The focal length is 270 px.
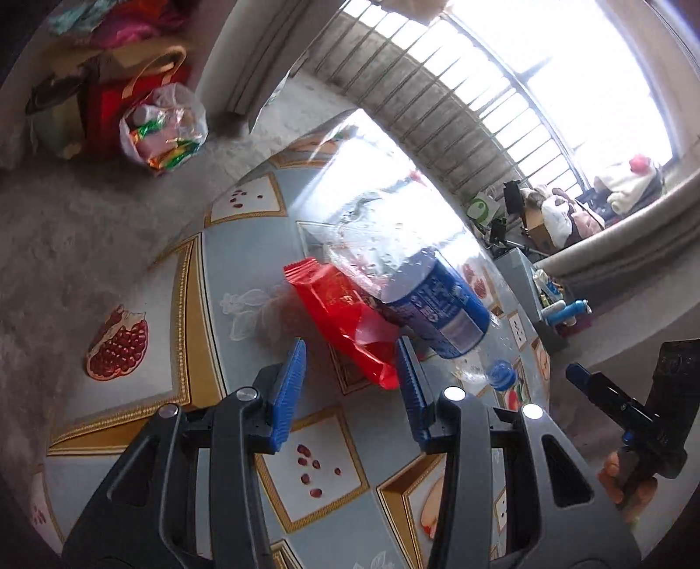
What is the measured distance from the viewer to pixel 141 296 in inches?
4.71

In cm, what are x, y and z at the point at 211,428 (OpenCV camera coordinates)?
(-4.2, 4.5, 6.5)

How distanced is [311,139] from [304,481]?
34.3 cm

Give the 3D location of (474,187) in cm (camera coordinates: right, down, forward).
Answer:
(100.9, -75.0, 195.2)

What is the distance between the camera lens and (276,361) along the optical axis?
151 mm

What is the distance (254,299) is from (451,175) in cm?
217.1

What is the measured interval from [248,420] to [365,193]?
0.273 m

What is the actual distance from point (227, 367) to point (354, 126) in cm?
39.0

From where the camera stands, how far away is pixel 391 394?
19.5 cm

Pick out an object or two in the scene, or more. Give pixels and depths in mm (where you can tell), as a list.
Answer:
- red bag [109,110]
- red snack wrapper [345,315]: 170 mm
- clear plastic bag [163,127]

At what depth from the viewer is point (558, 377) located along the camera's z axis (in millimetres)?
1056

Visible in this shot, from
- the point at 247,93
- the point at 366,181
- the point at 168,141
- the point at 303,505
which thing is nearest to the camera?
the point at 303,505

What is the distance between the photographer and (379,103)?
1733 mm

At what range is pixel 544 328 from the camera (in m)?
0.861

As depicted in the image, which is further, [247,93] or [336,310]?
[247,93]

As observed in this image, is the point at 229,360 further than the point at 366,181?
No

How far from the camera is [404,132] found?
6.072ft

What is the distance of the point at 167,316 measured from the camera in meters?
0.122
